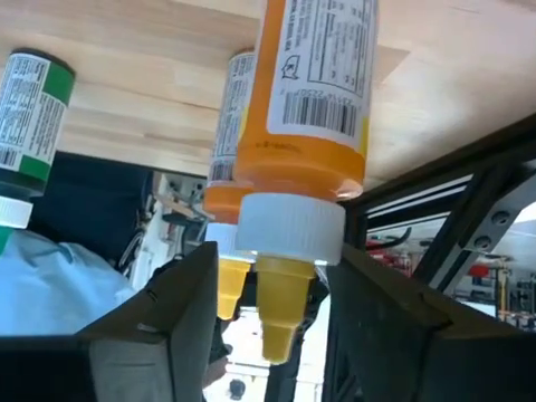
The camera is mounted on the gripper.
[request] Reading the photo row by row from the top, which of the orange bottle at [305, 123] or the white cap at [288, 228] would you reach first?
[reply] the orange bottle
[request] Suppose the photo is turned upside down. Does the orange bottle at [305, 123] end up nearer the top than the white cap at [288, 228]?
[reply] no
